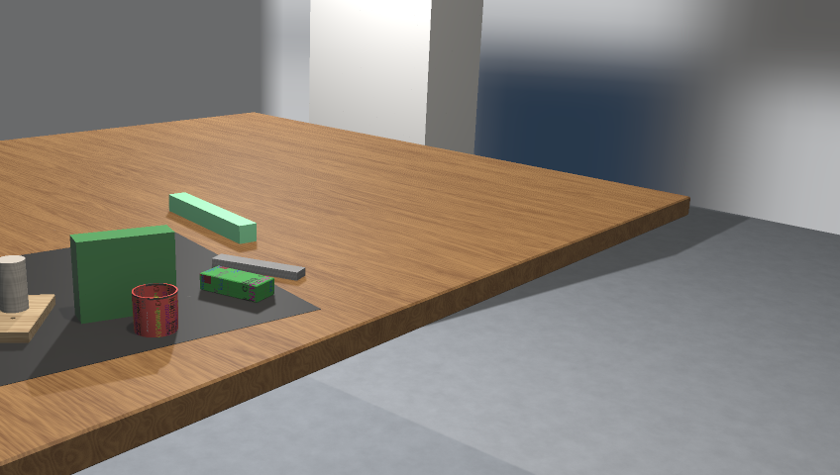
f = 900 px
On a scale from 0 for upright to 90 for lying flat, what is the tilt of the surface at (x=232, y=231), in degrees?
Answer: Around 0°
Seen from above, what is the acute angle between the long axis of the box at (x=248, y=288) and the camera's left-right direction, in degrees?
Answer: Around 27°
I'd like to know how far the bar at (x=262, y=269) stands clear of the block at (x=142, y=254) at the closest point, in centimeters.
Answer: Around 10.4 cm
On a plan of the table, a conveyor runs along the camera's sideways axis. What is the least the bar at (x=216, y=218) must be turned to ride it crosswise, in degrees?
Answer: Around 42°
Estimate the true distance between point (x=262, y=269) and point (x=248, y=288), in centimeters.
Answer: Around 7.7 cm
